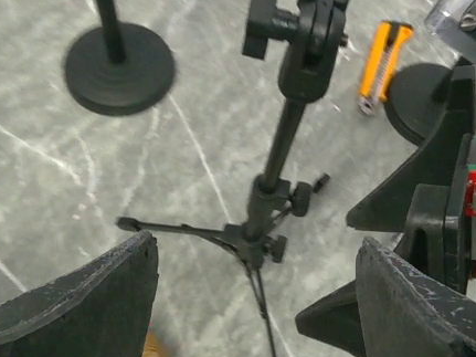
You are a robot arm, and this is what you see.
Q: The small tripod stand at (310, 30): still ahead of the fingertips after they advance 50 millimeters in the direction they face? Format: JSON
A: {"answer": true}
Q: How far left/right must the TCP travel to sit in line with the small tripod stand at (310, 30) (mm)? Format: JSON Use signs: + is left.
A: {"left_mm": -18}
